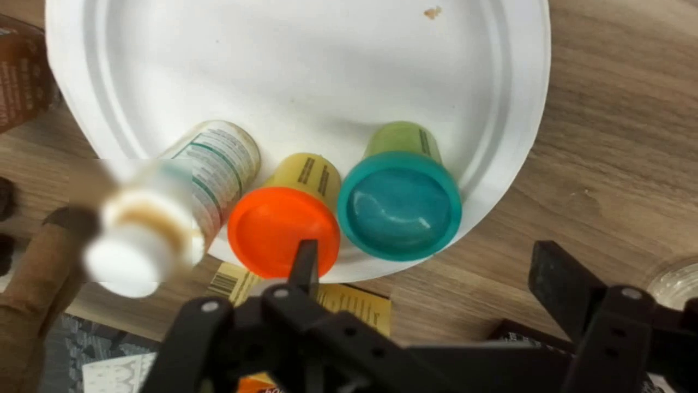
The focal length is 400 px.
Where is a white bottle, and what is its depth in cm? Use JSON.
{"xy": [166, 214], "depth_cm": 14.6}
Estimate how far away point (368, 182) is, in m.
0.159
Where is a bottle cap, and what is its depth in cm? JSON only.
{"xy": [129, 255], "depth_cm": 13.1}
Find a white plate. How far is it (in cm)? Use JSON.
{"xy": [311, 70], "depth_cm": 18.8}
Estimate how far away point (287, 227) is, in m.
0.174
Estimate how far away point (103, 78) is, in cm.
18.6
